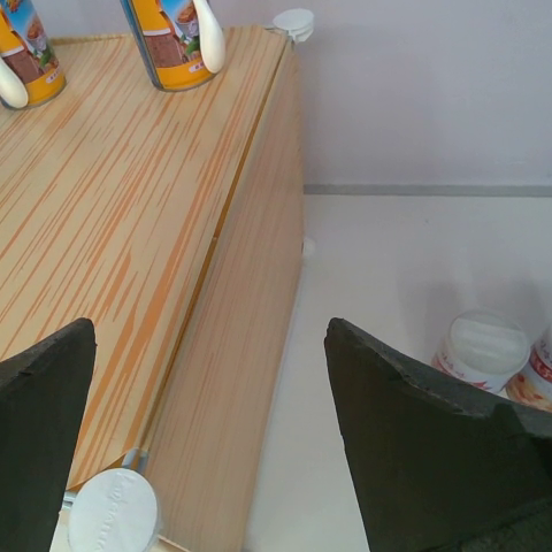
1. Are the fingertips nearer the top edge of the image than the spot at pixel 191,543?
Yes.
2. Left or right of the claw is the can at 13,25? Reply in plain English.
Relative to the gripper, the can at 13,25 is on the left.
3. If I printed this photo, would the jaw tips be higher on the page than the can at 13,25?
No.
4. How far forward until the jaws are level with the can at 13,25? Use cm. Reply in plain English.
Measured along the approach axis, the fingertips are short of the can at 13,25 by 30.3 cm.
